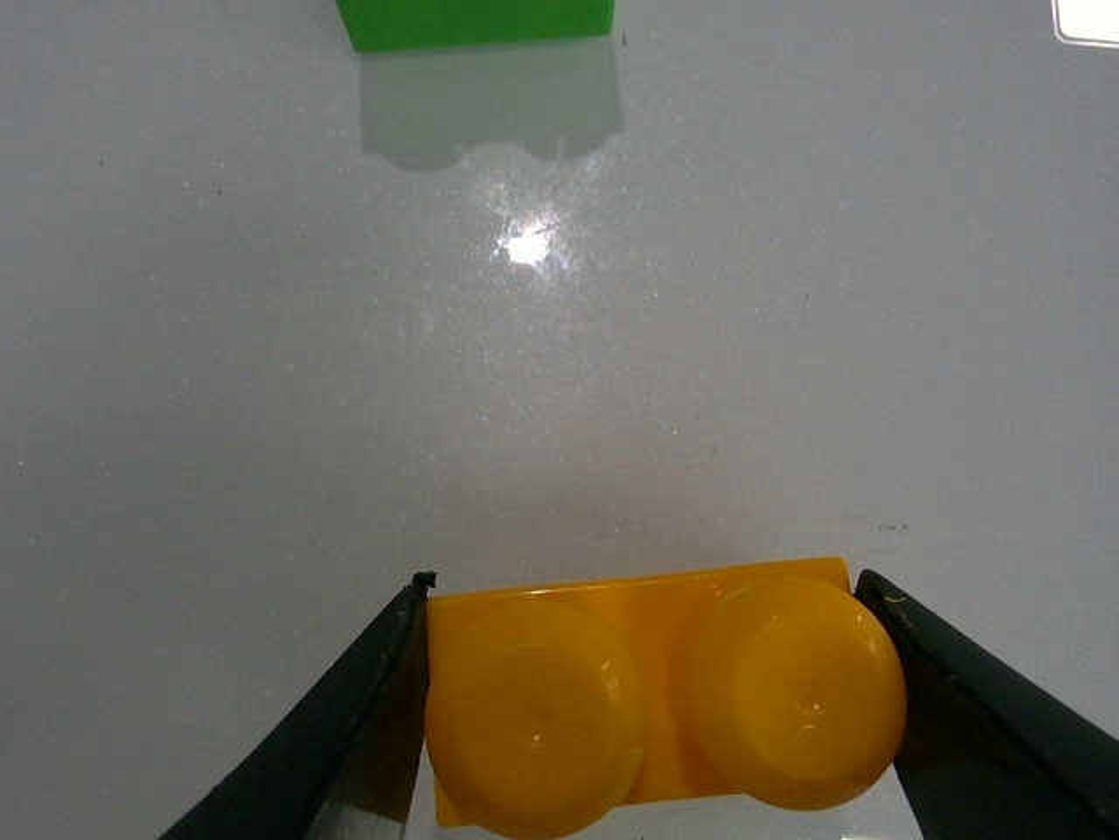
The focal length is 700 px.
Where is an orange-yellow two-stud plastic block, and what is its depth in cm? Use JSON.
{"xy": [584, 699], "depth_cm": 8.1}
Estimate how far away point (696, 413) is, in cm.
15.1
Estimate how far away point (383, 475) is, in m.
0.147
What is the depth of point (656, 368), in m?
0.153
